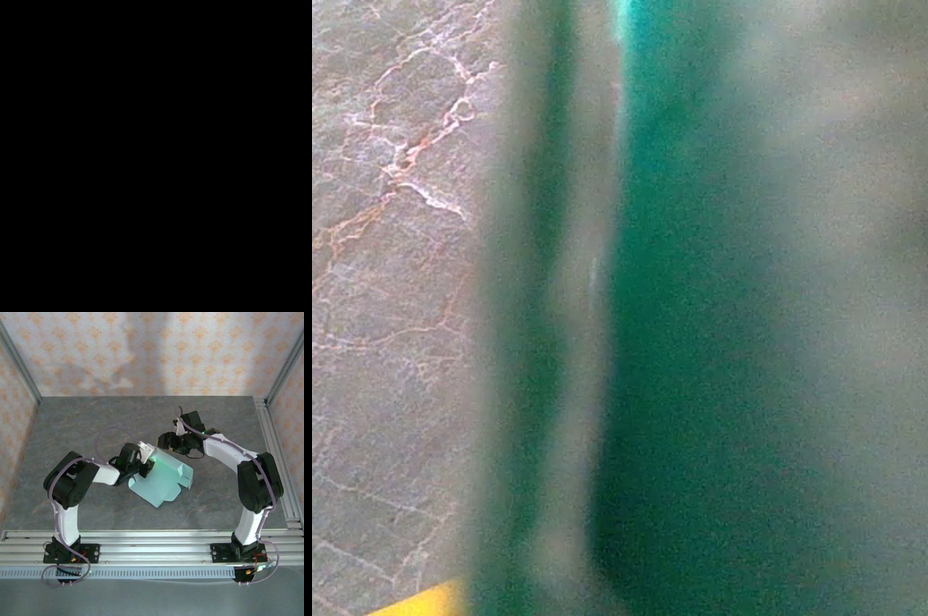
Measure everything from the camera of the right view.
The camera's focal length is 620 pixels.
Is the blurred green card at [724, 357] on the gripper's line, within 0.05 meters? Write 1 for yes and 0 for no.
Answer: 1
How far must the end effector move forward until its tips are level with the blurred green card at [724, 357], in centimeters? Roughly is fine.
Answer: 4 centimeters more.
